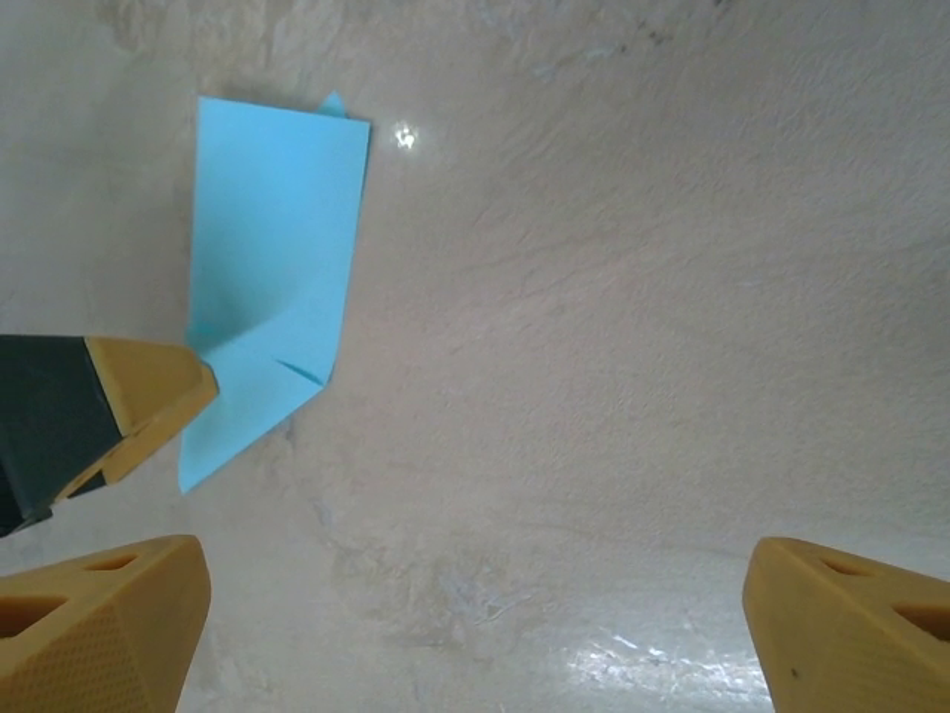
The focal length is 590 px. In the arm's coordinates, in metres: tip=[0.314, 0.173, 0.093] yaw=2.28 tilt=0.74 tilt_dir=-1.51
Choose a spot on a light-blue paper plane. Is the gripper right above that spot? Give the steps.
Light-blue paper plane: pixel (278, 171)
Where the gripper would land: (653, 464)
Gap right in the picture ≈ -0.159 m
Gap up in the picture ≈ 0.102 m
Picture right, in the arm's axes = (cos(yaw), sin(yaw)) = (cos(2.28), sin(2.28)) = (-0.651, 0.759)
Picture up, in the arm's axes = (-sin(yaw), cos(yaw)) = (-0.759, -0.651)
Move = gap right × picture right + gap up × picture up = -0.159 × (-0.651, 0.759) + 0.102 × (-0.759, -0.651) = (0.026, -0.187) m
Goal = tip + move = (0.314, 0.173) + (0.026, -0.187) = (0.340, -0.014) m
Length of the move = √(0.026² + (-0.187)²) = 0.189 m
Lined up (within 0.02 m)? 0.189 ≥ 0.02, so no
